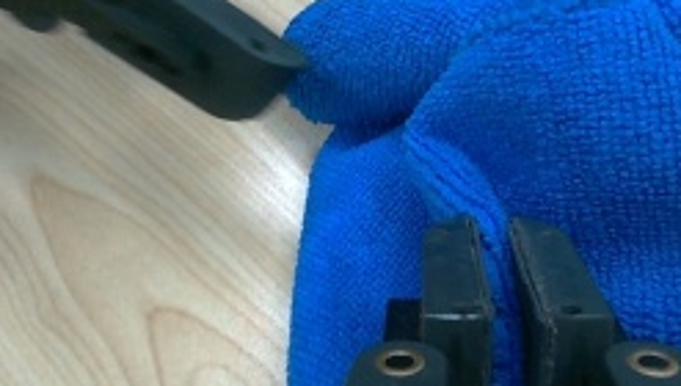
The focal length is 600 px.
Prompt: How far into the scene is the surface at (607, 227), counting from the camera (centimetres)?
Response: 9.8 cm

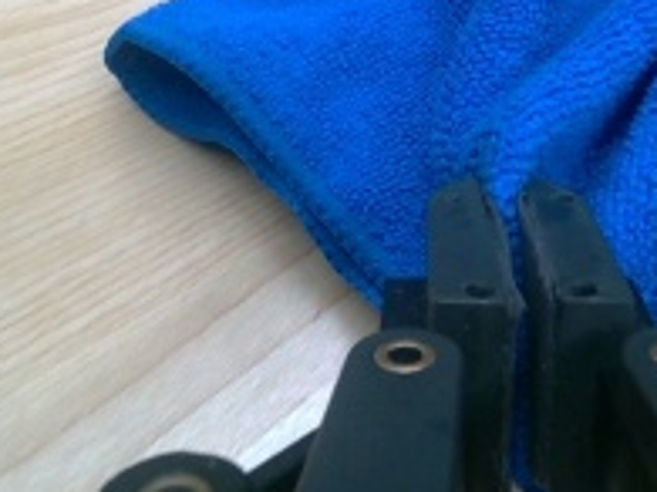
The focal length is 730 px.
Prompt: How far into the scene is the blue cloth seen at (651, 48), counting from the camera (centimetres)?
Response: 12.4 cm

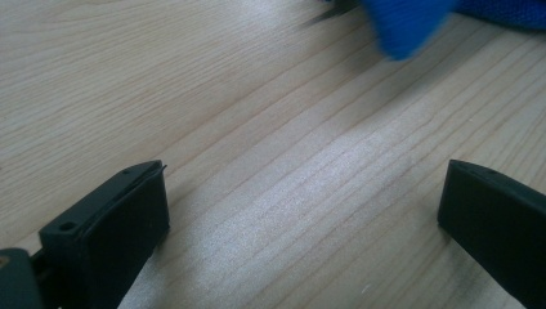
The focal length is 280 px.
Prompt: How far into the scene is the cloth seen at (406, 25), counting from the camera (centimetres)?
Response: 11.0 cm

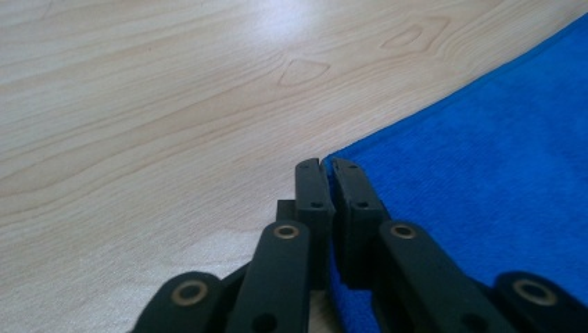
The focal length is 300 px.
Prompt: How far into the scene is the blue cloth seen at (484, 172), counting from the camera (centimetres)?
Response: 12.7 cm

